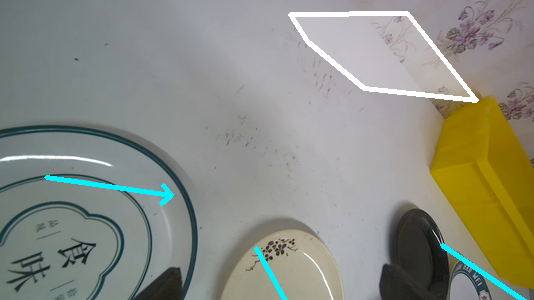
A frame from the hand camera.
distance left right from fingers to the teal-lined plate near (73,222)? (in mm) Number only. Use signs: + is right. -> -158
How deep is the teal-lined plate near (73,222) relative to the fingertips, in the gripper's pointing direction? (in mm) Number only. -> 61
